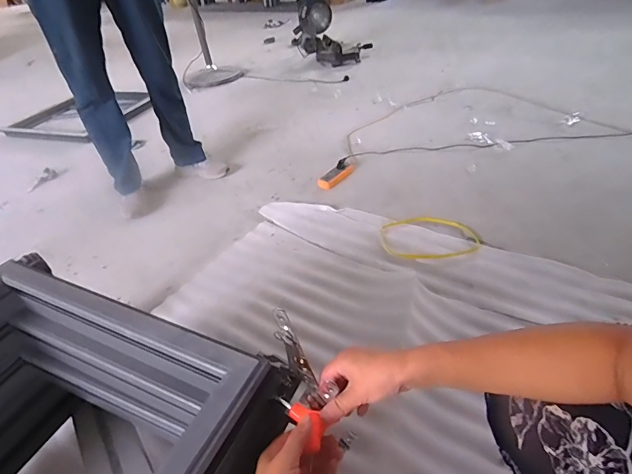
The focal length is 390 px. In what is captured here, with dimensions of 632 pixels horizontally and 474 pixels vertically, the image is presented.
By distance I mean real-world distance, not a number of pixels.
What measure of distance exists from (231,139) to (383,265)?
126.4 cm

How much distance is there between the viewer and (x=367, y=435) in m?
0.771

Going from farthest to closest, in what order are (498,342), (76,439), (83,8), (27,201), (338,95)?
(338,95) > (27,201) > (83,8) > (76,439) > (498,342)

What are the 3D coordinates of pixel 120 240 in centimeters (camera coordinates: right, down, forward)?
(-73.2, 1.4, 145.0)

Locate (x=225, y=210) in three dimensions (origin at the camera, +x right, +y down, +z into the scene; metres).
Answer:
(-0.362, -0.109, 1.553)

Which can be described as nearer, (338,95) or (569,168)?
(569,168)

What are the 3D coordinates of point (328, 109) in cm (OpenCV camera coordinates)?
(8.0, -80.9, 244.6)

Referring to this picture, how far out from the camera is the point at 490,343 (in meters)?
0.410

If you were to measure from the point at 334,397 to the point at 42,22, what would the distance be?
146.5 centimetres

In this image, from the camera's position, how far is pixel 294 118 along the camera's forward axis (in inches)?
94.56

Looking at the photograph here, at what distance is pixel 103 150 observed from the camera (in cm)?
148.6

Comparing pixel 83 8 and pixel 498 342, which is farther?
pixel 83 8

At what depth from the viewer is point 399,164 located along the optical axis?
1.686 metres

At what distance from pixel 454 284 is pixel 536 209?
1.422ft

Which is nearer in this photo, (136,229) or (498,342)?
(498,342)

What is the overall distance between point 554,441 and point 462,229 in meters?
0.990

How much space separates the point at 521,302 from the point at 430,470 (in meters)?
0.542

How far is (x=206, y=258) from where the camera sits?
4.385 ft

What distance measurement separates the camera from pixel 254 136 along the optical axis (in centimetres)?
217.7

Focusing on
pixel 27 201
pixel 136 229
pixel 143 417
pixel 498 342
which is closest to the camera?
pixel 498 342

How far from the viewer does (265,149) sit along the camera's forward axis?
2.052m

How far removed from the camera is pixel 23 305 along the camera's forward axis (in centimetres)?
67.5

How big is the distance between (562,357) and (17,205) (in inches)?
83.84
